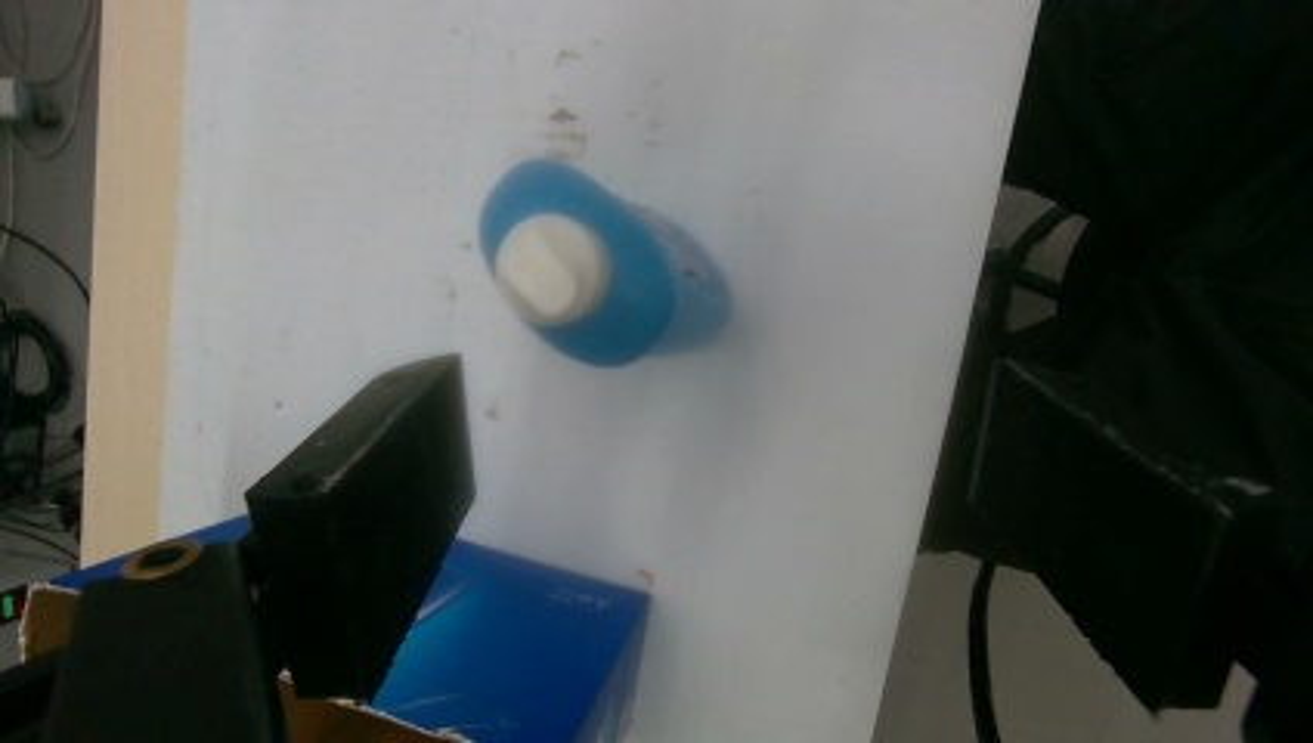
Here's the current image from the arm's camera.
To grasp the white cap @ (x=552, y=267), what opening width is needed?
[1] 33mm
[2] 20mm
Answer:
1
what is distance of the white cap @ (x=552, y=267) to the camera
[1] 305mm
[2] 192mm
Answer:
2
How far is the blue bottle @ (x=608, y=277) from where the picture was taken?
[1] 1090mm
[2] 623mm
[3] 356mm
[4] 204mm
Answer:
4
